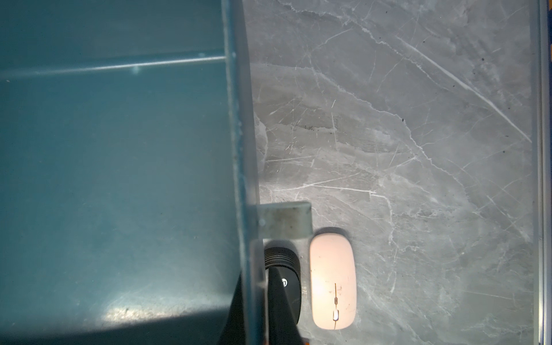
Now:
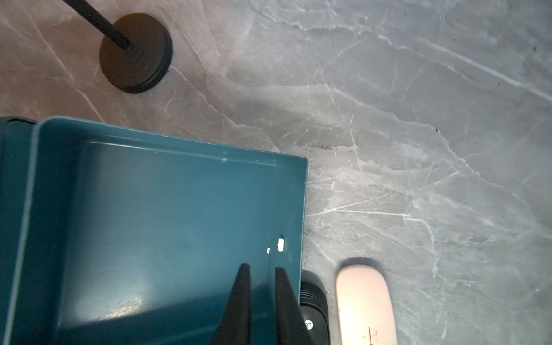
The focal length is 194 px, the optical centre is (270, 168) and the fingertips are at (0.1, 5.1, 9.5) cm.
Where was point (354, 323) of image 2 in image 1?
[323, 281]
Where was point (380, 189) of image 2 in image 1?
[353, 168]
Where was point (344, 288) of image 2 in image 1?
[317, 252]
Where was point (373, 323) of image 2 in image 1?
[338, 280]
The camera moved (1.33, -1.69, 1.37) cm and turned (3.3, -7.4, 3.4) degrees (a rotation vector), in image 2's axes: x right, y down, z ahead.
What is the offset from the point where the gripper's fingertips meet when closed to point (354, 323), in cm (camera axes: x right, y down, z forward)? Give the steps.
In image 1: (323, 281)
Lens distortion: small
Corrected for the turn = (323, 281) rotated by (-3.3, 7.4, -3.4) degrees = (361, 298)
Shift in y = 298 - 323 = -25 px
Pixels from centre = 298 - 168 = 130 px
Depth = (focal length * move down - pixels from centre * move ahead) / shift = (194 * (-1.69) - 130 * 1.37) / (-25) = (-327.86 - 178.1) / (-25) = -505.96 / (-25) = 20.2 cm
Right of the camera ~ 8.9 cm
Down from the camera ~ 15.1 cm
Offset = (right, down, depth) - fingertips = (8.9, 15.1, 20.2) - (0.1, 5.1, 9.5) = (8.8, 10.0, 10.7) cm
If I closed now, would that point be between the fingertips? no
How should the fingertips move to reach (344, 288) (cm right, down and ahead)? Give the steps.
In image 1: (317, 252)
Lens distortion: small
Corrected for the turn = (317, 252) rotated by (-3.3, 7.4, -3.4) degrees = (352, 266)
Shift in y = 266 - 288 = -22 px
Pixels from centre = 266 - 168 = 98 px
Depth = (focal length * move down - pixels from centre * move ahead) / shift = (194 * (-1.69) - 98 * 1.37) / (-22) = (-327.86 - 134.26) / (-22) = -462.12 / (-22) = 21.0 cm
Right of the camera ~ 8.1 cm
Down from the camera ~ 12.1 cm
Offset = (right, down, depth) - fingertips = (8.1, 12.1, 21.0) - (0.1, 5.1, 9.5) = (8.0, 7.0, 11.5) cm
If I closed now, would that point be between the fingertips? no
